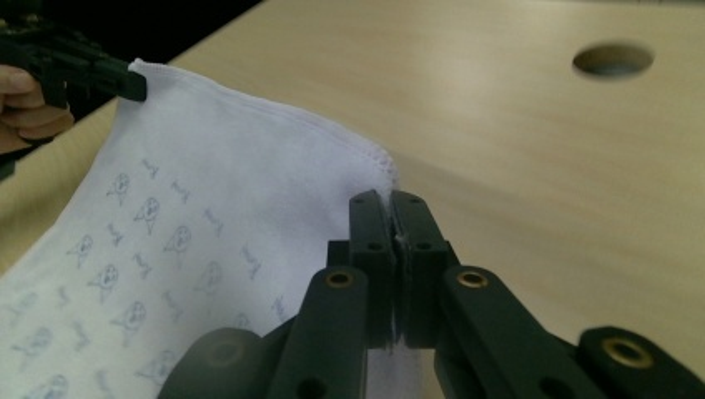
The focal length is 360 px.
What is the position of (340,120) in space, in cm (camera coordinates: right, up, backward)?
(-1.0, 7.1, -32.1)

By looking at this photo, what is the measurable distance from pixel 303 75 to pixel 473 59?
0.178 meters

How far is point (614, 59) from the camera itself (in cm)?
26.6

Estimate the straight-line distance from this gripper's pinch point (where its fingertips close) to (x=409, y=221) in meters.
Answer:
0.021

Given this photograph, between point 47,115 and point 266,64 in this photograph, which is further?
point 266,64

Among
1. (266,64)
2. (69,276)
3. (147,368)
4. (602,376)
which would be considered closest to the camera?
(602,376)

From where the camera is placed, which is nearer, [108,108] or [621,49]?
[621,49]

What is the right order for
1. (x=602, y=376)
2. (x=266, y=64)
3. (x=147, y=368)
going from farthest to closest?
(x=266, y=64) → (x=147, y=368) → (x=602, y=376)

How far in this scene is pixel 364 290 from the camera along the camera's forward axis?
6.8 centimetres

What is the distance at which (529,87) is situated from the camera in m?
0.274

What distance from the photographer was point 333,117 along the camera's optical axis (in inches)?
12.90

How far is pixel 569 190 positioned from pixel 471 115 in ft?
0.311

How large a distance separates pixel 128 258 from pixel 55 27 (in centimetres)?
23.0

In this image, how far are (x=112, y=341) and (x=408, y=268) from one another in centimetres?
22.1

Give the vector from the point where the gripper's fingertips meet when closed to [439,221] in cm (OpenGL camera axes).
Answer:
(4.6, -0.5, -11.1)

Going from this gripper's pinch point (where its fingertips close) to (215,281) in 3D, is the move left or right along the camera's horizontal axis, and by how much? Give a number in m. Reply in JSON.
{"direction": "left", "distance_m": 0.086}

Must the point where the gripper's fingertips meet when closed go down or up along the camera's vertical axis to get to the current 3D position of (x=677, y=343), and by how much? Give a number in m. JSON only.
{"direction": "down", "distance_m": 0.051}

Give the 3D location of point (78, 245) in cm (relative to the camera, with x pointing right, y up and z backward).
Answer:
(-20.9, -3.4, -27.4)

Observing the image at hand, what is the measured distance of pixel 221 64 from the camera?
0.491 m

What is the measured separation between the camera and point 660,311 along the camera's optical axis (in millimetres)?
158

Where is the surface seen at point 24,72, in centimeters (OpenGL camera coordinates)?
(-26.6, 10.4, -29.2)

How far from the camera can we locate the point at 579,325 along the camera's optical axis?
0.164m

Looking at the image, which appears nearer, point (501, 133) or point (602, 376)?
point (602, 376)

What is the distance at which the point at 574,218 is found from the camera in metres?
0.197

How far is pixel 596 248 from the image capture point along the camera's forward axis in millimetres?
184

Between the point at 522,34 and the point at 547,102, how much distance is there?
10.1 cm

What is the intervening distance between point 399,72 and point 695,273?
261mm
